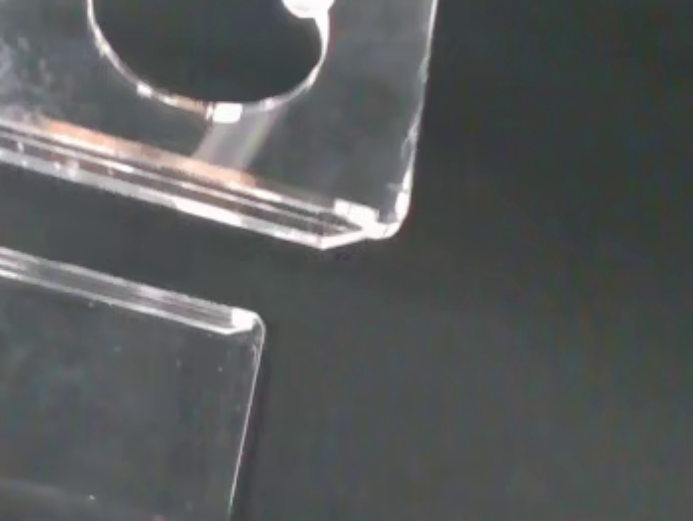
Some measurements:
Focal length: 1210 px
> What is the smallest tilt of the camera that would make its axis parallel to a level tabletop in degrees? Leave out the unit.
55
